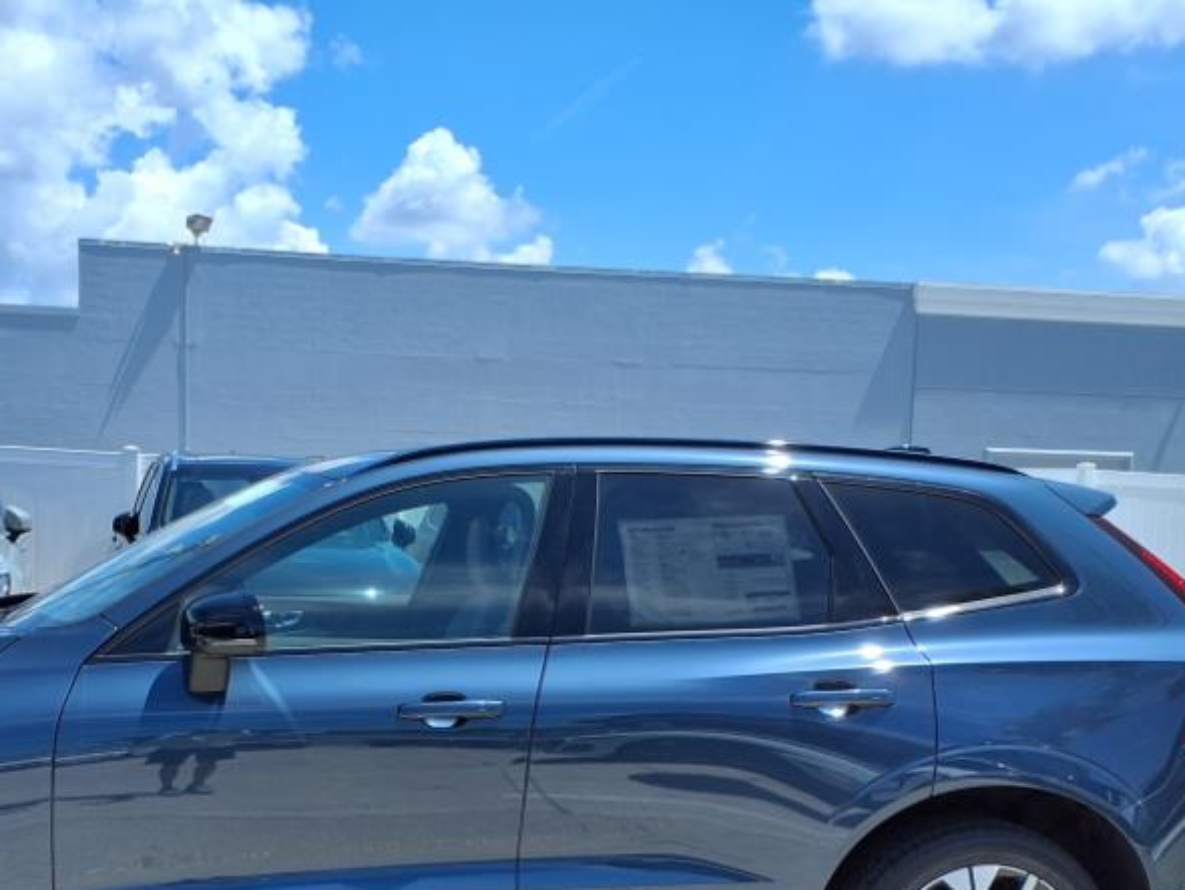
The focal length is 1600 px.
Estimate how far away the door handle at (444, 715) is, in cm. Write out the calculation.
Opposite edges: (397, 712), (502, 712)
True span ≈ 24.9 cm
Apparent span = 502 - 397 = 105 px
Distance = focal length · true span / apparent span = 1600 · 24.9 / 105 = 379.4 cm
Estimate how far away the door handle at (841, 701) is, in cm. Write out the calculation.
Opposite edges: (789, 701), (893, 701)
True span ≈ 25.2 cm
Apparent span = 893 - 789 = 104 px
Distance = focal length · true span / apparent span = 1600 · 25.2 / 104 = 387.7 cm
